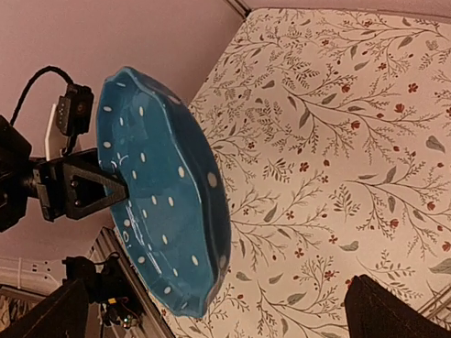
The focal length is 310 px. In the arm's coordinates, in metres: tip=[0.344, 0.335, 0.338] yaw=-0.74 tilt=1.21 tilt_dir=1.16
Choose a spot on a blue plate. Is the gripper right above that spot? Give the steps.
Blue plate: at (172, 219)
Going straight down, the gripper lands at: (398, 307)
Error right in the picture ~ -0.110 m
Error up in the picture ~ 0.085 m
Picture right, in the arm's axes = (cos(yaw), sin(yaw)) = (cos(-0.74), sin(-0.74)) = (0.738, -0.674)
Picture up, in the arm's axes = (-sin(yaw), cos(yaw)) = (0.674, 0.738)
Move = error right * picture right + error up * picture up = -0.110 * (0.738, -0.674) + 0.085 * (0.674, 0.738) = (-0.024, 0.137) m
New position = tip + move = (0.344, 0.335) + (-0.024, 0.137) = (0.320, 0.472) m
Length of the move = sqrt((-0.024)**2 + 0.137**2) = 0.139 m
Lined up (within 0.02 m)? 0.139 >= 0.02, so no
